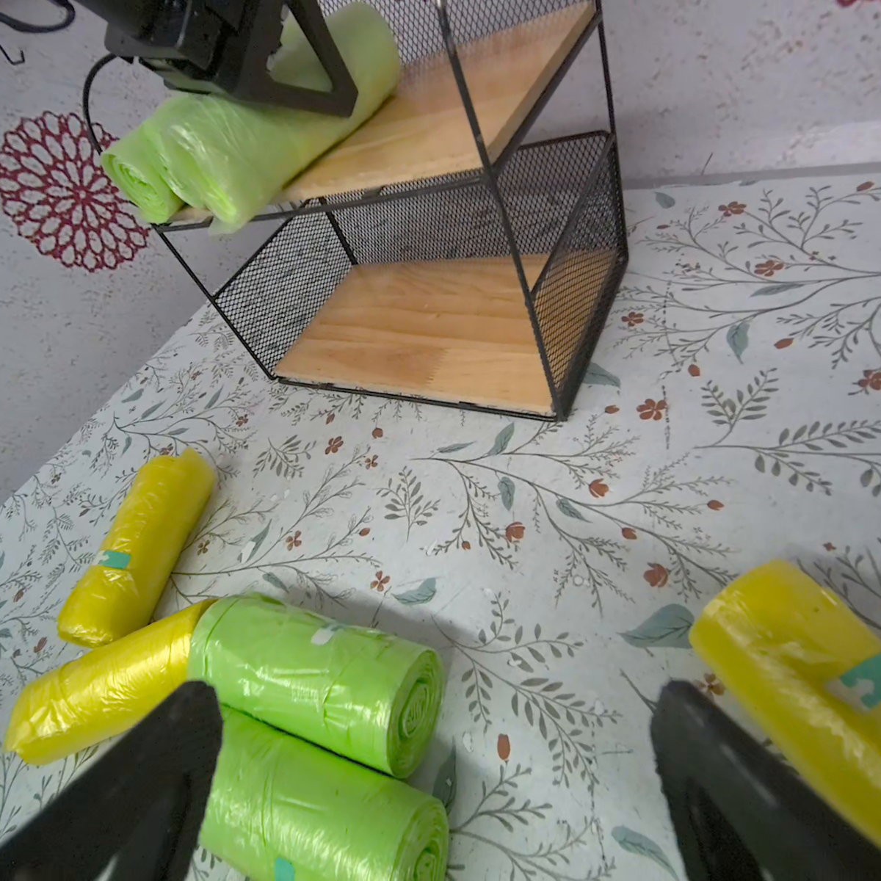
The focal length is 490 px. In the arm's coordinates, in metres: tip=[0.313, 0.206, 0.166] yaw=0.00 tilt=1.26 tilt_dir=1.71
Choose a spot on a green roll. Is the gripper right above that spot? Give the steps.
Green roll: pixel (345, 686)
Spot straight below the gripper: (586, 834)
Offset right in the picture ≈ -0.087 m
Offset up in the picture ≈ 0.047 m
Picture right, in the arm's axes = (cos(yaw), sin(yaw)) = (cos(0.00), sin(0.00)) = (1.000, 0.000)
Picture up, in the arm's axes = (-sin(yaw), cos(yaw)) = (0.000, 1.000)
Move = offset right · picture right + offset up · picture up = -0.087 · (1.000, 0.000) + 0.047 · (0.000, 1.000) = (-0.087, 0.047) m
Goal = tip + move = (0.313, 0.206) + (-0.087, 0.047) = (0.226, 0.253) m
Length of the move = √((-0.087)² + 0.047²) = 0.099 m
Lined up (within 0.02 m)? 0.099 ≥ 0.02, so no
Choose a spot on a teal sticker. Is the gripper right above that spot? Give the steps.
Teal sticker: pixel (878, 677)
Spot straight below the gripper: (586, 834)
Offset right in the picture ≈ 0.107 m
Offset up in the picture ≈ 0.029 m
Picture right, in the arm's axes = (cos(yaw), sin(yaw)) = (cos(0.00), sin(0.00)) = (1.000, 0.000)
Picture up, in the arm's axes = (-sin(yaw), cos(yaw)) = (0.000, 1.000)
Move = offset right · picture right + offset up · picture up = 0.107 · (1.000, 0.000) + 0.029 · (0.000, 1.000) = (0.107, 0.029) m
Goal = tip + move = (0.313, 0.206) + (0.107, 0.029) = (0.420, 0.235) m
Length of the move = √(0.107² + 0.029²) = 0.111 m
Lined up (within 0.02 m)? 0.111 ≥ 0.02, so no
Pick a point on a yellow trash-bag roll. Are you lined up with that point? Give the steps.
Yellow trash-bag roll: pixel (110, 607)
Spot straight below the gripper: (586, 834)
Offset right in the picture ≈ -0.279 m
Offset up in the picture ≈ 0.117 m
Picture right, in the arm's axes = (cos(yaw), sin(yaw)) = (cos(0.00), sin(0.00)) = (1.000, 0.000)
Picture up, in the arm's axes = (-sin(yaw), cos(yaw)) = (0.000, 1.000)
Move = offset right · picture right + offset up · picture up = -0.279 · (1.000, 0.000) + 0.117 · (0.000, 1.000) = (-0.279, 0.117) m
Goal = tip + move = (0.313, 0.206) + (-0.279, 0.117) = (0.034, 0.323) m
Length of the move = √((-0.279)² + 0.117²) = 0.303 m
Lined up (within 0.02 m)? 0.303 ≥ 0.02, so no
